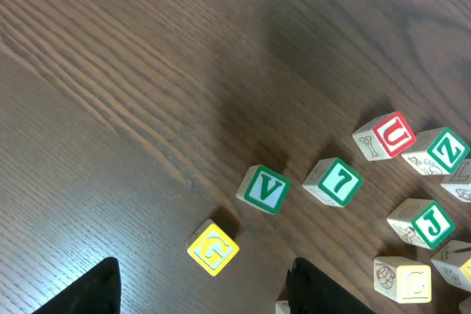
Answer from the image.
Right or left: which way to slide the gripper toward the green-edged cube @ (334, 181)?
Right.

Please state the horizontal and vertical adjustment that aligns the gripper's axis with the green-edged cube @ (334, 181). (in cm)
11 centimeters to the right; 4 centimeters down.

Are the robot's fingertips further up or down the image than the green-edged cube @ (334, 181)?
The robot's fingertips are further down in the image.

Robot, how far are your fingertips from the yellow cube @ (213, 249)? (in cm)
14 centimeters.

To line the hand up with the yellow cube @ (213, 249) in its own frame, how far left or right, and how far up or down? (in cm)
1 centimeter to the right; 9 centimeters down.

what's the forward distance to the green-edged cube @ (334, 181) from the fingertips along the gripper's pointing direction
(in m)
0.14 meters.

